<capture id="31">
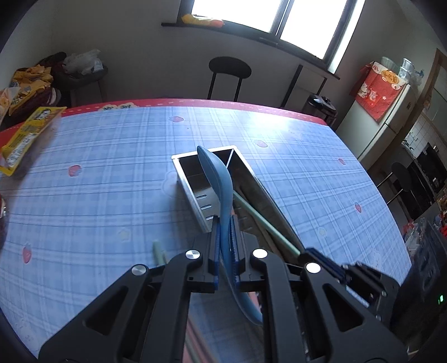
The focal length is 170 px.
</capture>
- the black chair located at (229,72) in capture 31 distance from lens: 85 centimeters
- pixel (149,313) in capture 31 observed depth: 5 centimeters
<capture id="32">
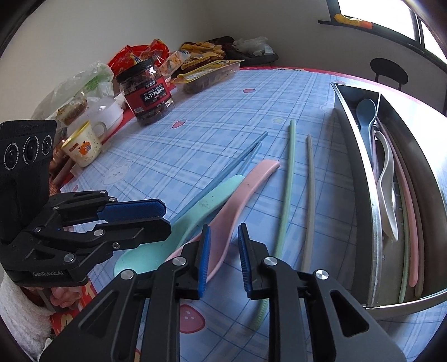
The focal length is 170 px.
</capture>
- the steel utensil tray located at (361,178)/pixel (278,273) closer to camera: pixel (278,273)
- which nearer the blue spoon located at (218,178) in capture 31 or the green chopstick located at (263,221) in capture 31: the blue spoon
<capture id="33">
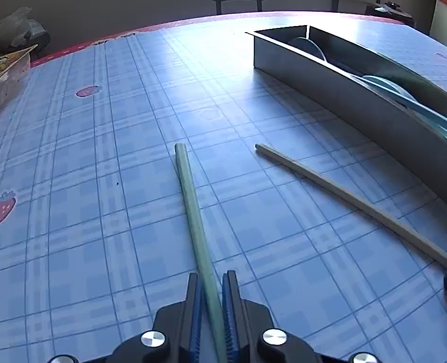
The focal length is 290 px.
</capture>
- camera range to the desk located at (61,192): 17 centimeters
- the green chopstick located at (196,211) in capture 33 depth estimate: 16 centimeters
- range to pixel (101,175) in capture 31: 21 centimeters
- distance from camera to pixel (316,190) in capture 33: 17 centimeters
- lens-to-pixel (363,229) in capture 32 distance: 8 centimeters
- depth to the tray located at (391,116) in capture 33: 18 centimeters
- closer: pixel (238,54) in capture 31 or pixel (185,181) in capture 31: pixel (185,181) in capture 31
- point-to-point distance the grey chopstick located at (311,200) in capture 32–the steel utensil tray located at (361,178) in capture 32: 5 centimeters
